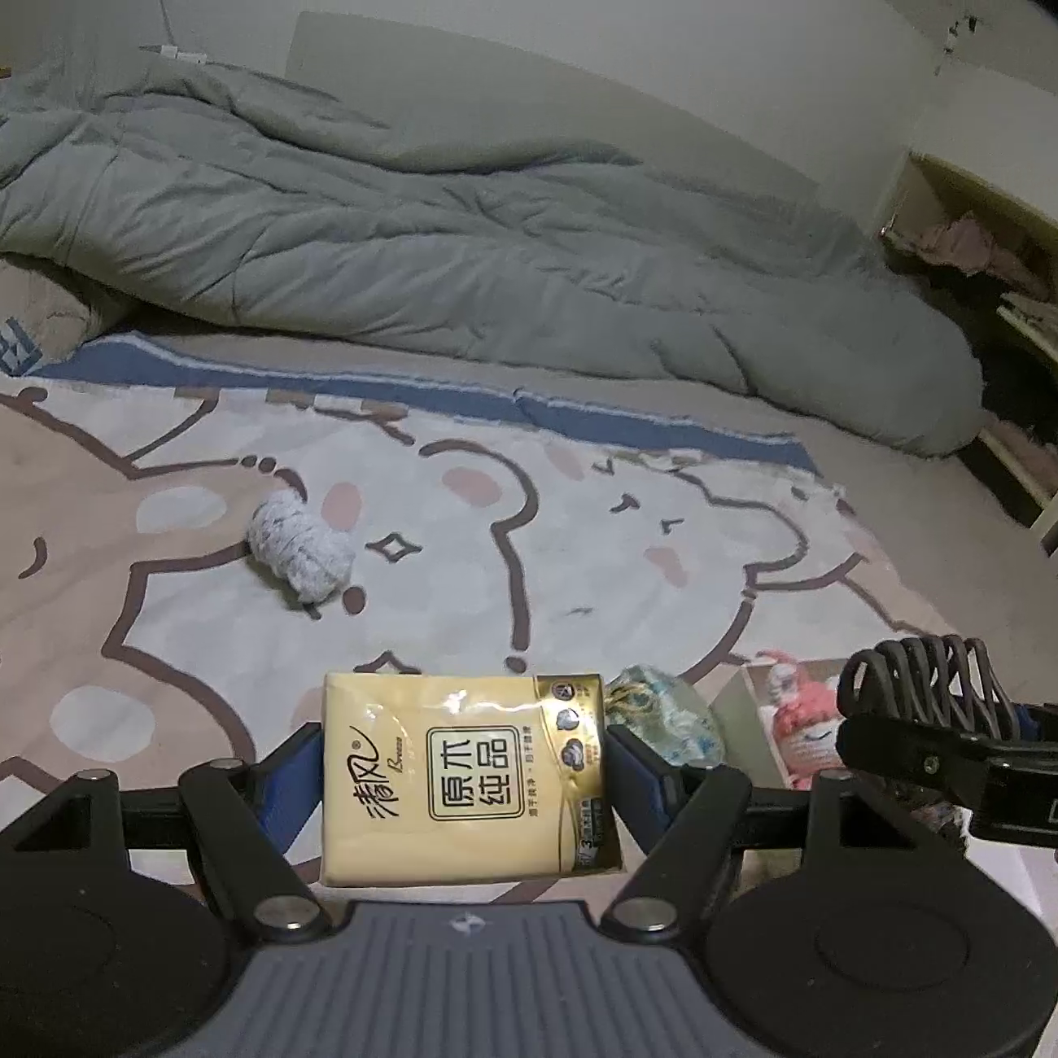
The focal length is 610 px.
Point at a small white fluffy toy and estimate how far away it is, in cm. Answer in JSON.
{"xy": [293, 541], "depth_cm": 34.8}
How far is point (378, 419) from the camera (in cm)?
48.6
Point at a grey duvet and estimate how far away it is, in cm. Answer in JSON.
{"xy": [225, 196], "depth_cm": 52.4}
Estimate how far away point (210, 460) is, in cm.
42.0
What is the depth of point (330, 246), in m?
0.581
